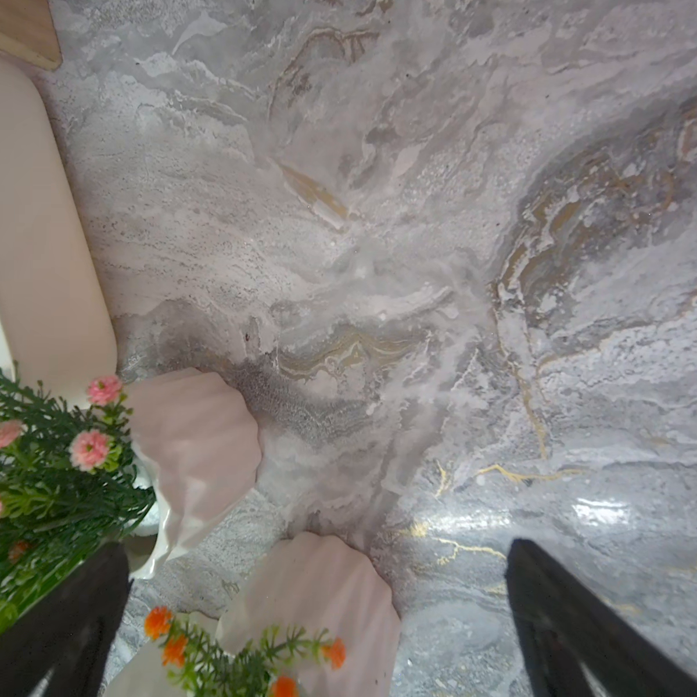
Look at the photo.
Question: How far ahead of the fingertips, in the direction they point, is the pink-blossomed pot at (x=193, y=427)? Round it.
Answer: Estimated 0.10 m.

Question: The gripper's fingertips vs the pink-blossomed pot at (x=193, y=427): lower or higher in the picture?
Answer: The gripper's fingertips are lower in the picture.

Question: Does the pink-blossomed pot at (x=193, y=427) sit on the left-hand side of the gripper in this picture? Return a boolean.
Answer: True

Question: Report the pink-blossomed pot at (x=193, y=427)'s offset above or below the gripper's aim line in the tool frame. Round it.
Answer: It's 0.04 m down.

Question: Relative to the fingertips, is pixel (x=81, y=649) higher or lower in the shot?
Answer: Pixel (x=81, y=649) is lower in the shot.

